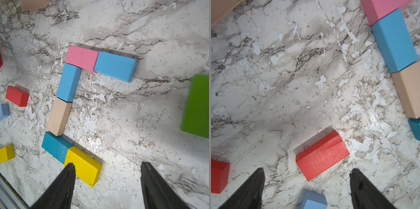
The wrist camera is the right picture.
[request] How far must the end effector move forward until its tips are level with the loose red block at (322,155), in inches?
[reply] 1.5 inches
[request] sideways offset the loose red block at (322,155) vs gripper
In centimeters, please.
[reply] 1.9 centimeters to the right
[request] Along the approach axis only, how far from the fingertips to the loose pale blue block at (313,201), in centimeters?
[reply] 1.7 centimeters
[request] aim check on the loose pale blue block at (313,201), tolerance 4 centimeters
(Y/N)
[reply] N
